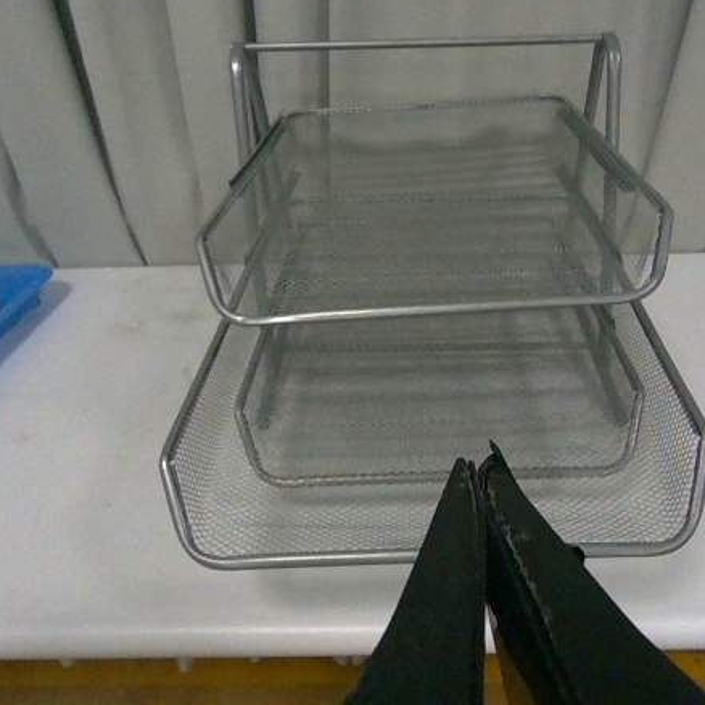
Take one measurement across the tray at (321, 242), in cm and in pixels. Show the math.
Actual size ≈ 26.1 cm
Edges: (208, 223), (658, 194)
Size in pixels = √((658 − 208)² + (223 − 194)²) = 451 px
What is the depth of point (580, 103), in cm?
63.0
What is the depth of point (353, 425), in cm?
49.8
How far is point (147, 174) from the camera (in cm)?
67.3
